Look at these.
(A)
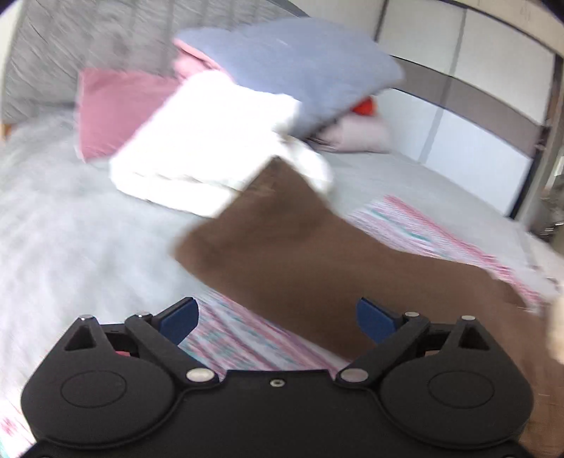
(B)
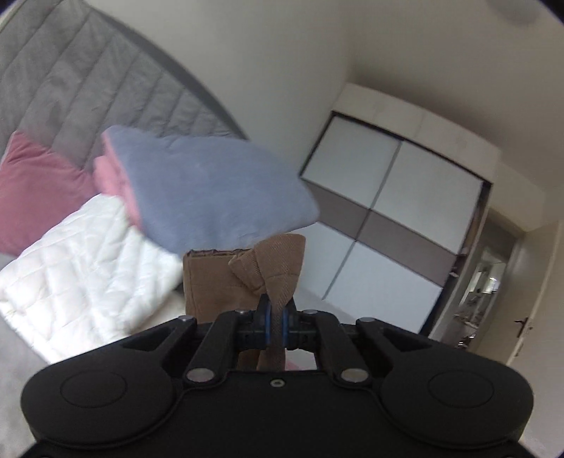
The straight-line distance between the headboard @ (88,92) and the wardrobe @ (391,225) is 88 in.
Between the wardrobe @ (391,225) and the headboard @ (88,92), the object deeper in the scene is the wardrobe.
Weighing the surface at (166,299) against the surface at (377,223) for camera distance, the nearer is the surface at (166,299).
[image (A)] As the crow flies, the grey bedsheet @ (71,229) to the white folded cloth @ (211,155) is 8 in.
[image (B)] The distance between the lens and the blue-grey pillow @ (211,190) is 29 in.
